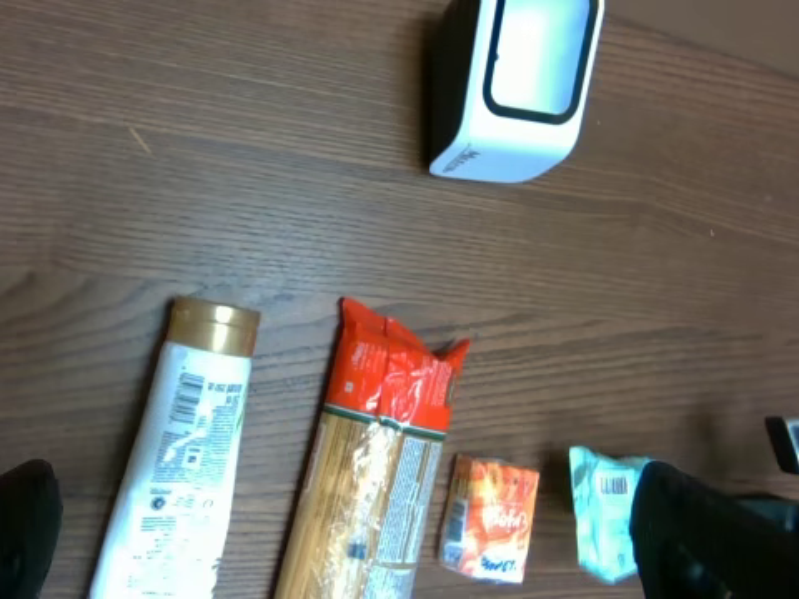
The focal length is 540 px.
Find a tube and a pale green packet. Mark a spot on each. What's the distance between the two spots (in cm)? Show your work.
Tube: pixel (163, 541), depth: about 28.5 cm
Pale green packet: pixel (605, 476), depth: about 37.3 cm
Difference across the image: about 27.8 cm
Depth difference = 37.3 - 28.5 = 8.8 cm
Total distance = sqrt(difference across the image^2 + depth difference^2) = sqrt(27.8^2 + 8.8^2) = 29.2 cm
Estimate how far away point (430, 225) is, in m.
0.385
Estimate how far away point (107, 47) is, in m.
0.318
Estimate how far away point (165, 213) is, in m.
0.324
